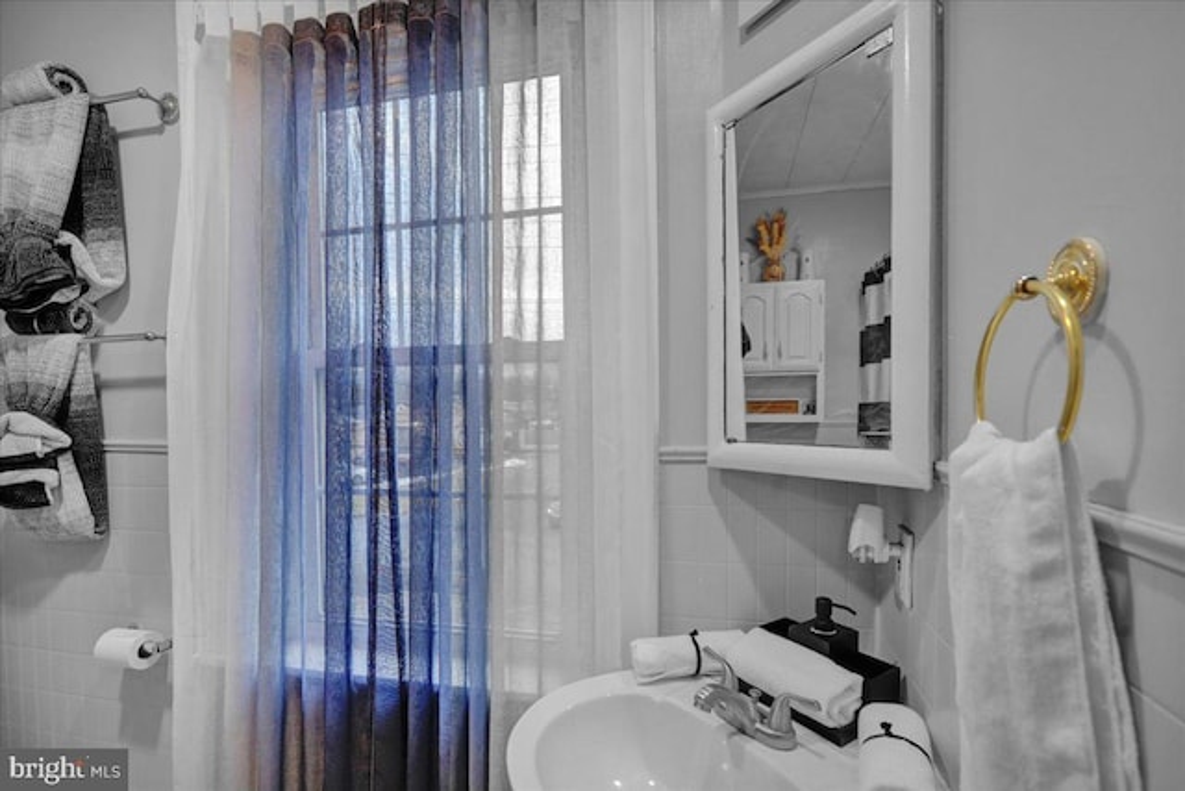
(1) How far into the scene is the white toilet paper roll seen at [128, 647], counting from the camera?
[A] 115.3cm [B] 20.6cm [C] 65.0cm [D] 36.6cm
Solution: A
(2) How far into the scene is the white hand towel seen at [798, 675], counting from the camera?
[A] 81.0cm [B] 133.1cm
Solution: A
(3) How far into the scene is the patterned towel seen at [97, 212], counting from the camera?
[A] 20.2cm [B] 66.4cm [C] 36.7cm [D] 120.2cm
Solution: D
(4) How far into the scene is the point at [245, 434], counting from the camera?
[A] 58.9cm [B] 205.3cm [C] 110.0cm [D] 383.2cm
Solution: C
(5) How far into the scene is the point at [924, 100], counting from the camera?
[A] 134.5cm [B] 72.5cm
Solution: B
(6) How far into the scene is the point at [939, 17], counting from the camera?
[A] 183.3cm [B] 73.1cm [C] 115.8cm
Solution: B
